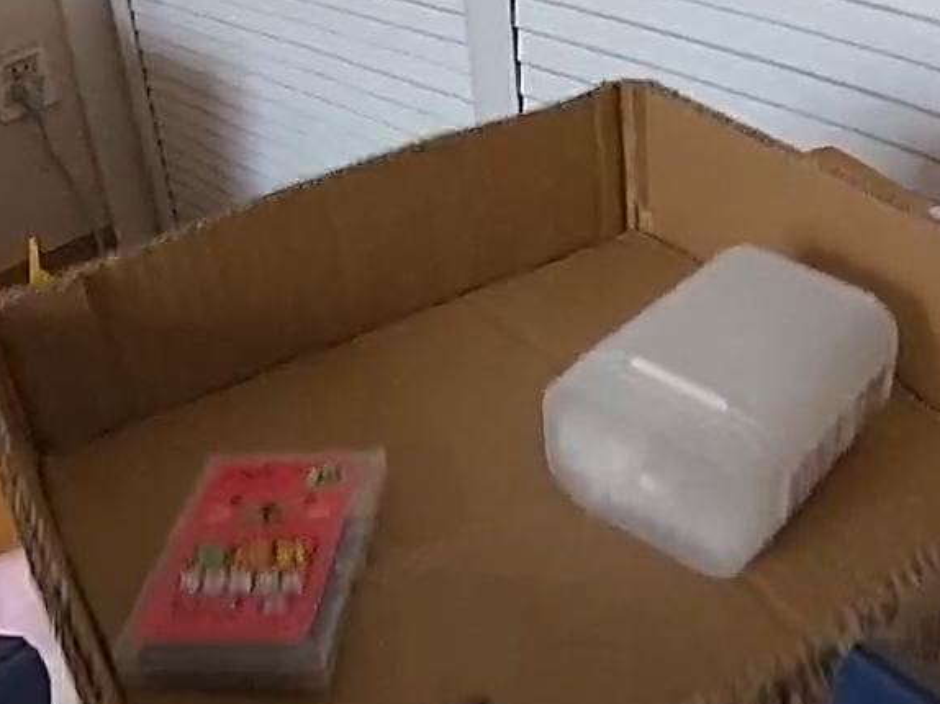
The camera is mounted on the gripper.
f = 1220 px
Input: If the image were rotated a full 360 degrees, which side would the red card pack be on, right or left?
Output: Left.
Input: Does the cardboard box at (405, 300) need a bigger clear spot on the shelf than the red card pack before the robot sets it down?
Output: Yes.
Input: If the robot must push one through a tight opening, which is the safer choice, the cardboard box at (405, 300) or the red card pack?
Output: The red card pack.
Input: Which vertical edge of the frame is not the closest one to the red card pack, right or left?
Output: Right.
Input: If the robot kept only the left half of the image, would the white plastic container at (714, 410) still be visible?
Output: No.
